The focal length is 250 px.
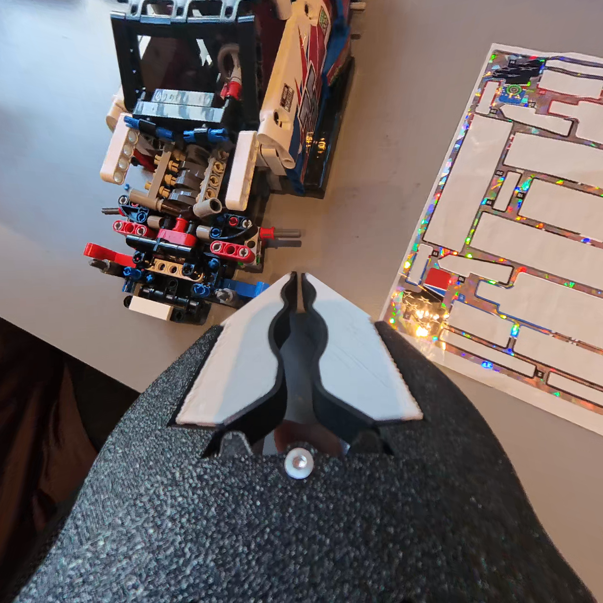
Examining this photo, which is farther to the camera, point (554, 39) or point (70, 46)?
point (70, 46)

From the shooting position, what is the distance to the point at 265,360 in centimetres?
8.1

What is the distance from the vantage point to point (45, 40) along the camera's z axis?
0.226 metres

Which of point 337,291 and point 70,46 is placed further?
point 70,46

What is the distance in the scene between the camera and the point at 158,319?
0.541 ft

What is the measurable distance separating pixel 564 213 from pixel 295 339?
163mm

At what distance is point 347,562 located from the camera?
0.040 meters

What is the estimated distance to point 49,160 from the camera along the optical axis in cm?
20.1

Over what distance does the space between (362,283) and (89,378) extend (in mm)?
294

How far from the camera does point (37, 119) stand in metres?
0.211

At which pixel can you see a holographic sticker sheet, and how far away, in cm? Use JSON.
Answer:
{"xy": [522, 228], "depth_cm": 14.0}

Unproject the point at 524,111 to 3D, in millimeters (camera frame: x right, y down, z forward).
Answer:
(132, -113, 150)

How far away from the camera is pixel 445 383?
0.073 meters

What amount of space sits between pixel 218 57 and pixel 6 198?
212 mm

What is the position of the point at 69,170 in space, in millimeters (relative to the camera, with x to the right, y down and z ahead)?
(-181, -102, 197)

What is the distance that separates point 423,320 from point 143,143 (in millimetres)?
188

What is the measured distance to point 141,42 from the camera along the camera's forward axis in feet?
0.425

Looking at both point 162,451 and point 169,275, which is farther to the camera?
point 169,275
